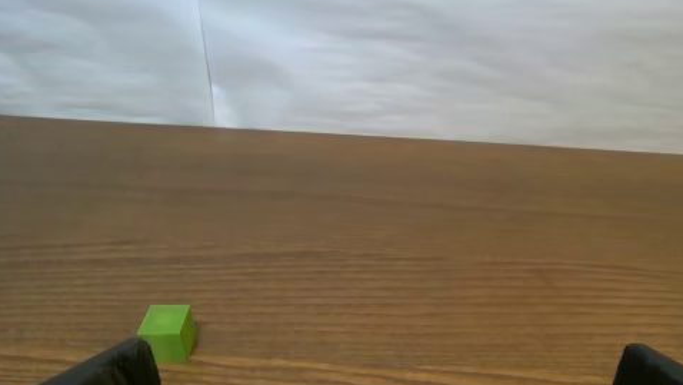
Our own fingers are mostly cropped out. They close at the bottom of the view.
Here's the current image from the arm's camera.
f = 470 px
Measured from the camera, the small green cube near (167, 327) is 29 cm away.
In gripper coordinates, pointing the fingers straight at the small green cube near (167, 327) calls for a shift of 14 cm to the left and 12 cm down.
